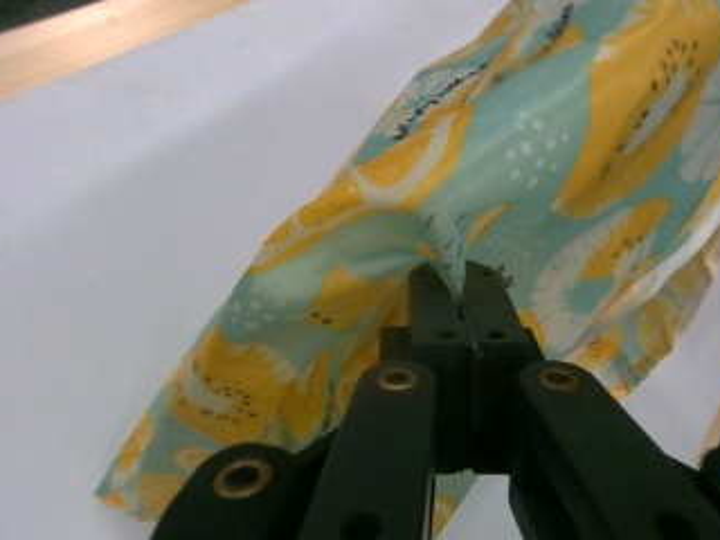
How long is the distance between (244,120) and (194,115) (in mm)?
34

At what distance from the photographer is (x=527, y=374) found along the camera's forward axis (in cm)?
7.3

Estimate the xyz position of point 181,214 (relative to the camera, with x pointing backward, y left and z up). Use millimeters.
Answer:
(-333, 117, 36)

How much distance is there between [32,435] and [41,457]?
13 mm

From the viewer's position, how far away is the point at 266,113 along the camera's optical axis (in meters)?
0.379

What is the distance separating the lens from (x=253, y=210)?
344mm

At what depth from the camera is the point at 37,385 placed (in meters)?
0.279

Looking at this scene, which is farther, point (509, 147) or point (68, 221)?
point (68, 221)

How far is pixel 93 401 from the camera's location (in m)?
0.280

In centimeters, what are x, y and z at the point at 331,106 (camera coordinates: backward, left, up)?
(-39.4, 2.2, 13.0)

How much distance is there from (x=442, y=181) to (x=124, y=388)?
0.256m

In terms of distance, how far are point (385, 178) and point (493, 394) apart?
0.045 meters

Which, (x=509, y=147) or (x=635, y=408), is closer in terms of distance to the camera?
(x=509, y=147)

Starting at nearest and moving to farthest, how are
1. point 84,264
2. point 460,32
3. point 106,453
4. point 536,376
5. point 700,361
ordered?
point 536,376, point 106,453, point 84,264, point 700,361, point 460,32

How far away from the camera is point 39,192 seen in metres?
0.322

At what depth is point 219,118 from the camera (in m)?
0.369

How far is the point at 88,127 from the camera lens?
347 millimetres
